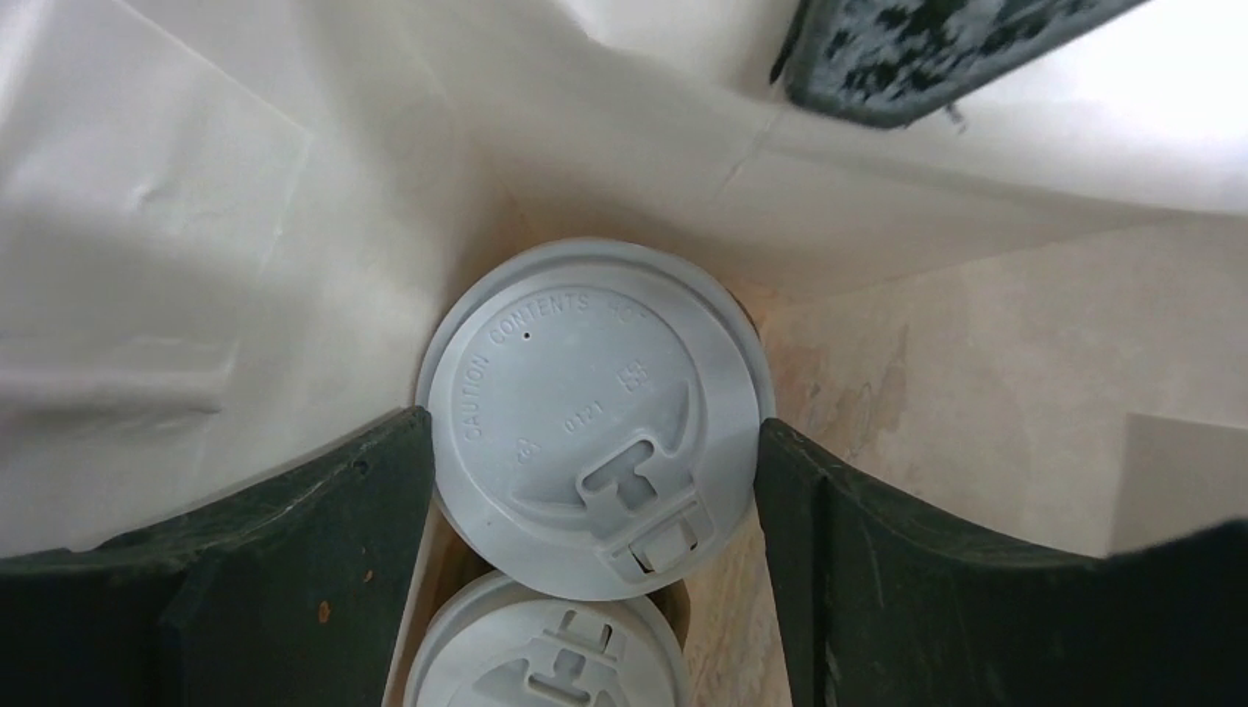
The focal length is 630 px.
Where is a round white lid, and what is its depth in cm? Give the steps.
Pixel: (595, 396)
Opposite edges: (562, 241), (638, 596)
Apparent size = √((638 - 562)² + (596 - 241)²) = 363 px
Physical size ≈ 8.1 cm
Depth = focal length × physical size / apparent size = 630 × 8.1 / 363 = 14.1 cm
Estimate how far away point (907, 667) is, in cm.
6.9
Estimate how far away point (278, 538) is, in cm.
8.1
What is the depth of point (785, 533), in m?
0.118
